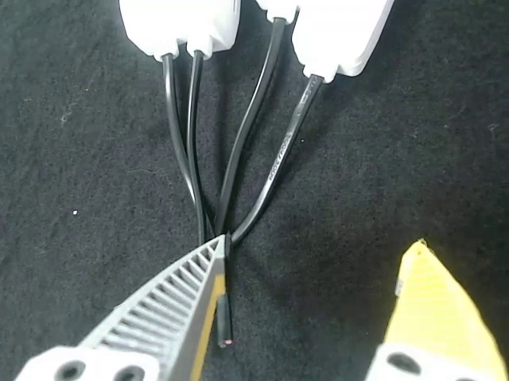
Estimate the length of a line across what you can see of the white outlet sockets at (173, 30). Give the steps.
Physical size ~ 5.2 cm
Edge pixels: (126, 30), (237, 30)
Apparent size = 237 - 126 = 111 px
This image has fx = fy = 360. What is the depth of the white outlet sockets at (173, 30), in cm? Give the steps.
Distance from the camera = focal length * physical size / apparent size = 360 * 5.2 / 111 = 16.9 cm
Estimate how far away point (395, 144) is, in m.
0.141
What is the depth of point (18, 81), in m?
0.209
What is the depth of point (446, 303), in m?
0.095
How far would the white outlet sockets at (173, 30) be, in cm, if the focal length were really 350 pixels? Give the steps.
Distance from the camera = focal length * physical size / apparent size = 350 * 5.2 / 111 = 16.4 cm
